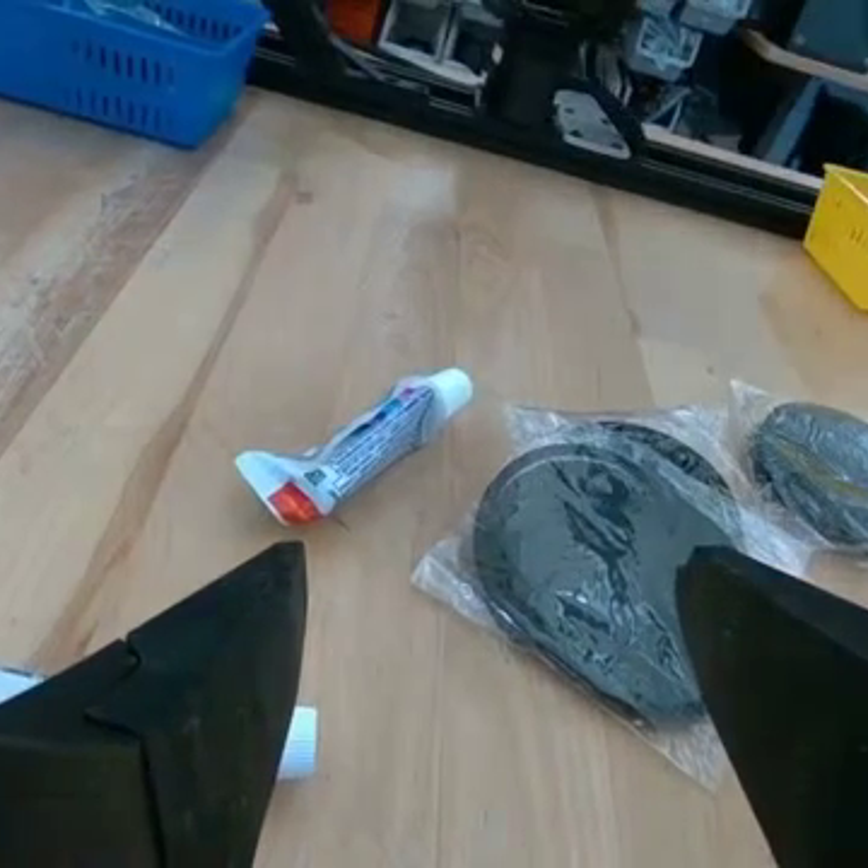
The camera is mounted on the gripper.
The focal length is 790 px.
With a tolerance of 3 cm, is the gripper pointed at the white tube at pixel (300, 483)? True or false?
false
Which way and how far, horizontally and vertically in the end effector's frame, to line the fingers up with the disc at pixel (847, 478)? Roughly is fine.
right 17 cm / down 7 cm
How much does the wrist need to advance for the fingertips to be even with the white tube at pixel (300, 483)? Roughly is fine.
about 12 cm
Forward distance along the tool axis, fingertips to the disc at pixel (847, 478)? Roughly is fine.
about 21 cm
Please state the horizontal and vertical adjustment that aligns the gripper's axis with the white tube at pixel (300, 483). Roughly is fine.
left 5 cm / down 4 cm
